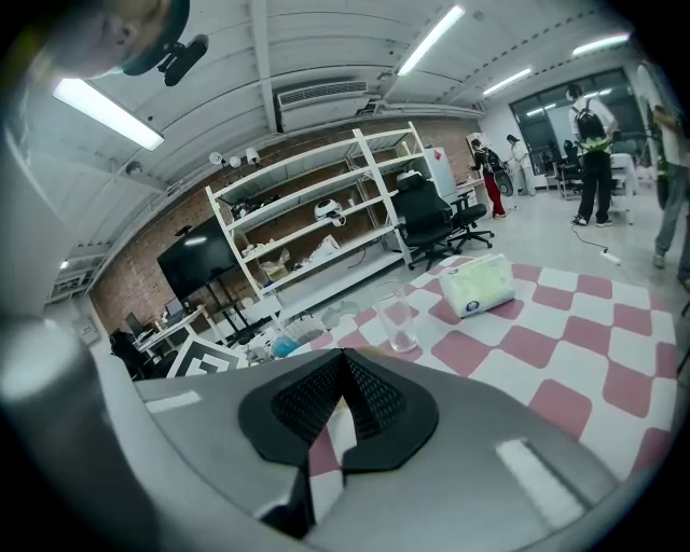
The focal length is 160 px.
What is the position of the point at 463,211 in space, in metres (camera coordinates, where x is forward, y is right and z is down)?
(1.732, 1.476, -0.724)

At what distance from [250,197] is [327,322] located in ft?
6.79

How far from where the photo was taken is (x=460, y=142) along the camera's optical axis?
9.510 feet

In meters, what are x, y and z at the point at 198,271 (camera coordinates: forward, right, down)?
(1.665, -1.882, 0.026)

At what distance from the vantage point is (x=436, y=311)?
1.091 ft

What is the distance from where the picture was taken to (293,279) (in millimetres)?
2420

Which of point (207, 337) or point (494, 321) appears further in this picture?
point (207, 337)

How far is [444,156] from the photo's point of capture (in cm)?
215.5

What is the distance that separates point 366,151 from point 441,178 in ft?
4.34

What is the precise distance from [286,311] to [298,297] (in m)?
0.35

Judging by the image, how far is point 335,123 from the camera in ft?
6.83

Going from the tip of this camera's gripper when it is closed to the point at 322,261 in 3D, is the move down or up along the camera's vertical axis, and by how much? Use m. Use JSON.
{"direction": "up", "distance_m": 0.146}

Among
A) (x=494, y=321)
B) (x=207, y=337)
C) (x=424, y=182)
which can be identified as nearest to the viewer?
(x=494, y=321)

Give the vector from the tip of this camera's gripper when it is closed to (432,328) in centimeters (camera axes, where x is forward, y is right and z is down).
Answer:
(18.7, 18.1, 6.6)

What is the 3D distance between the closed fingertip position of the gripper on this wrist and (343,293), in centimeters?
219.8

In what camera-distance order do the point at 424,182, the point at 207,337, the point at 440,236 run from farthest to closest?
the point at 207,337 → the point at 424,182 → the point at 440,236

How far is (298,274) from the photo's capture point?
6.111ft

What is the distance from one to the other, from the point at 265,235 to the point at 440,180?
2820 millimetres

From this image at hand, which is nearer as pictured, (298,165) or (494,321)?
(494,321)

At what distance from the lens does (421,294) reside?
41.3 centimetres

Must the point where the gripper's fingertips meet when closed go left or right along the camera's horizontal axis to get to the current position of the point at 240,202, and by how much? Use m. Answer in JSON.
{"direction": "left", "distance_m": 1.235}

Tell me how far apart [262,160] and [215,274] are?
5.830 feet

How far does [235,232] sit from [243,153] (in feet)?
3.93

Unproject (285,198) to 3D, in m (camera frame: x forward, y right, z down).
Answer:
(1.670, -0.678, -0.784)

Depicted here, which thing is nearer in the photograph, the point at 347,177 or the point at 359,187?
the point at 347,177

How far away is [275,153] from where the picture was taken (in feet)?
6.72

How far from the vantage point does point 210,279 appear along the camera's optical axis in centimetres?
173.0
